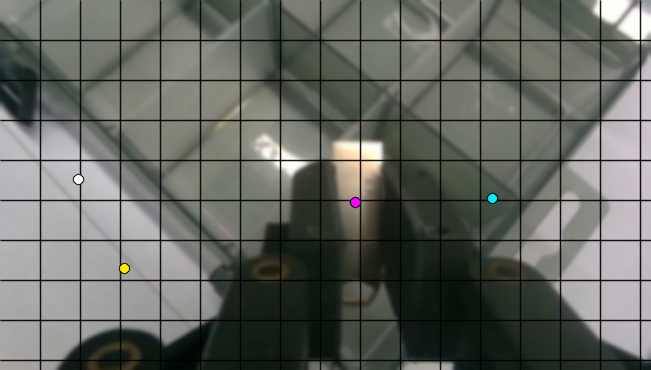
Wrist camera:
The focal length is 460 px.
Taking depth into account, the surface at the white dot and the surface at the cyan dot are 143 mm apart.
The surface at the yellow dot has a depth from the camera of 157 mm.
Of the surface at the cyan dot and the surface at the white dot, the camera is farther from the surface at the white dot.
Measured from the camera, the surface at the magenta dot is 97 mm away.
